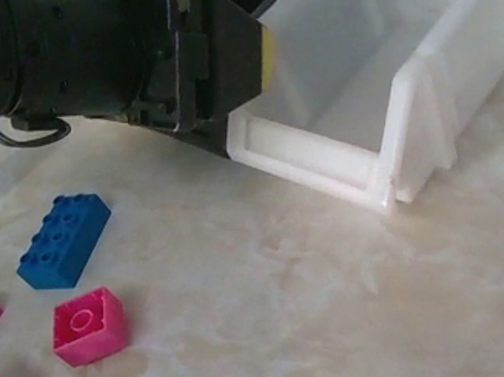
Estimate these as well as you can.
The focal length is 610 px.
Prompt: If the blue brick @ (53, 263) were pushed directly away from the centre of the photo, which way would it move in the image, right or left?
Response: Left.

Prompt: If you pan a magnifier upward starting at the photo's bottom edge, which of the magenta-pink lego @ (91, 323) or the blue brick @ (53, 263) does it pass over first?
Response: The magenta-pink lego.

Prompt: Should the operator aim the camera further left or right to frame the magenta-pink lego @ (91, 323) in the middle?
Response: Left.

